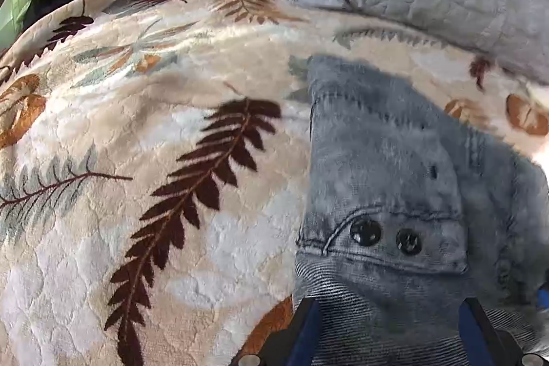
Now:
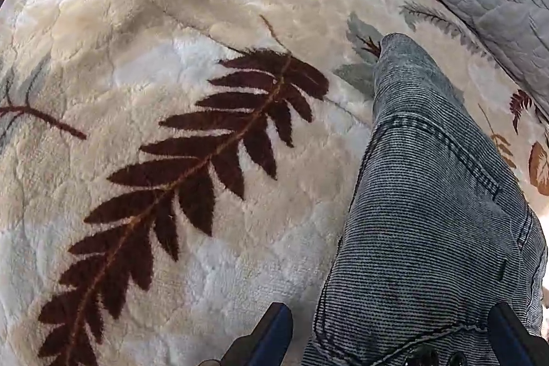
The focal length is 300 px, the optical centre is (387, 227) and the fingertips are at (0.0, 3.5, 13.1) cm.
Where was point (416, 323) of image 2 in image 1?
[351, 202]
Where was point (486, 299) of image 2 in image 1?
[425, 194]
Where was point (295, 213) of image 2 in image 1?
[275, 188]
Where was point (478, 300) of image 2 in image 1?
[416, 194]
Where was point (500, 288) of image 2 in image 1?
[438, 185]
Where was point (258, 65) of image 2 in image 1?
[229, 112]
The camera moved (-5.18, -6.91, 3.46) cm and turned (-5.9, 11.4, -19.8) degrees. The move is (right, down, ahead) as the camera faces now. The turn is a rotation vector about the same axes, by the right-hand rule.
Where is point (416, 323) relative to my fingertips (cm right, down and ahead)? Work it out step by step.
Match in image 1: (351, 202)
Lens distortion: small
With the camera's turn undone = (351, 202) rotated by (5.9, -11.4, 19.8) degrees = (305, 147)
Disparity in y = 147 − 323 = -176 px
Pixels from centre = 147 − 227 = -80 px
Depth = (focal length × move down − pixels from centre × move ahead) / disparity = (300 × (-6.91) − (-80) × 3.46) / (-176) = (-2073 − (-276.8)) / (-176) = -1796.2 / (-176) = 10.2 cm
Right of the camera = (x − centre x) × depth / focal length = (416 − 387) × 10.2 / 300 = 1.0 cm
Down from the camera = (y − centre y) × depth / focal length = (323 − 227) × 10.2 / 300 = 3.3 cm
Offset = (right, down, depth) − fingertips = (1.0, 3.3, 10.2) − (0.0, 3.5, 13.1) = (1.0, -0.2, -2.9) cm
Would the fingertips close on that exact spot? maybe
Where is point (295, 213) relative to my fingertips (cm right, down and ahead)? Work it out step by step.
Match in image 1: (275, 188)
Lens distortion: small
With the camera's turn undone = (275, 188) rotated by (5.9, -11.4, 19.8) degrees = (227, 100)
Disparity in y = 100 − 213 = -113 px
Pixels from centre = 100 − 227 = -127 px
Depth = (focal length × move down − pixels from centre × move ahead) / disparity = (300 × (-6.91) − (-127) × 3.46) / (-113) = (-2073 − (-439.42)) / (-113) = -1633.58 / (-113) = 14.5 cm
Right of the camera ≈ -4.6 cm
Down from the camera ≈ -0.7 cm
Offset = (right, down, depth) − fingertips = (-4.6, -0.7, 14.5) − (0.0, 3.5, 13.1) = (-4.6, -4.2, 1.4) cm
Would the fingertips close on that exact spot? no
